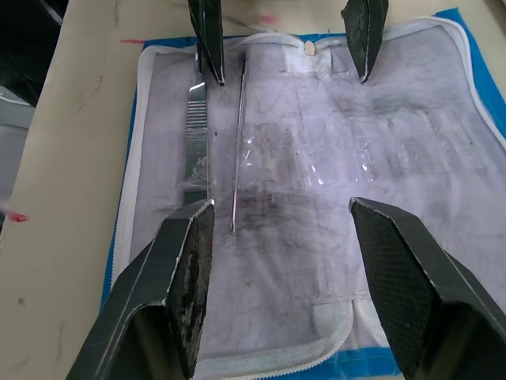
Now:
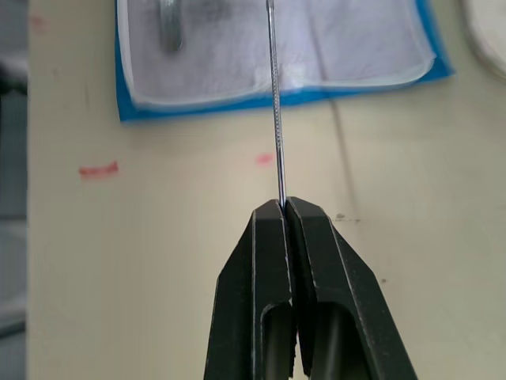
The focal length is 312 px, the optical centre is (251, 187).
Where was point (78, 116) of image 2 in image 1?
[64, 296]
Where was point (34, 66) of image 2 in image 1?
[19, 201]
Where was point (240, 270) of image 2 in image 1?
on the gripper
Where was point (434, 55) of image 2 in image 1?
out of view
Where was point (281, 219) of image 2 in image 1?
on the gripper
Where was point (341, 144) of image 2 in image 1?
out of view
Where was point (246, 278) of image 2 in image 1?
on the gripper
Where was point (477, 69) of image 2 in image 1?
out of view
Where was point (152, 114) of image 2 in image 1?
hidden
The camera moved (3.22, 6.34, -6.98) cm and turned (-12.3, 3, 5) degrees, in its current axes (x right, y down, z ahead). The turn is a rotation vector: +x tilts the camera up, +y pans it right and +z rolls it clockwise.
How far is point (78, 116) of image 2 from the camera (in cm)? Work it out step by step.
Match in image 1: (64, 296)
Lens distortion: small
Without the rotation = (64, 296) rotated by (12.3, -3, -5) degrees = (60, 243)
Shift in y = 243 − 116 = 127 px
Pixels from centre = 243 − 187 = 56 px
Depth = (focal length × move down − pixels from centre × move ahead) / shift = (312 × 6.34 − 56 × (-6.98)) / 127 = (1978.08 − (-390.88)) / 127 = 2368.96 / 127 = 18.7 cm
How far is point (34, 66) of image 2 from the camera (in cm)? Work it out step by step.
Match in image 1: (19, 201)
Lens distortion: small
Without the rotation = (19, 201) rotated by (12.3, -3, -5) degrees = (-10, 155)
Shift in y = 155 − 66 = 89 px
Pixels from centre = 155 − 187 = -32 px
Depth = (focal length × move down − pixels from centre × move ahead) / shift = (312 × 6.34 − (-32) × (-6.98)) / 89 = (1978.08 − 223.36) / 89 = 1754.72 / 89 = 19.7 cm
